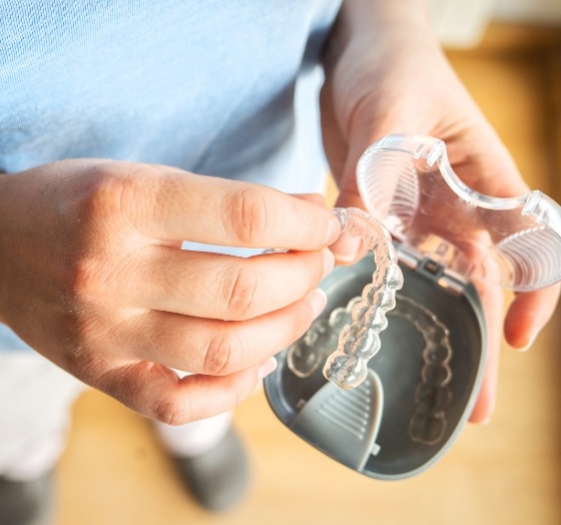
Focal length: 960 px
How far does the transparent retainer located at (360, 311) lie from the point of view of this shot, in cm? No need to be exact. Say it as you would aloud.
Thirty centimetres.
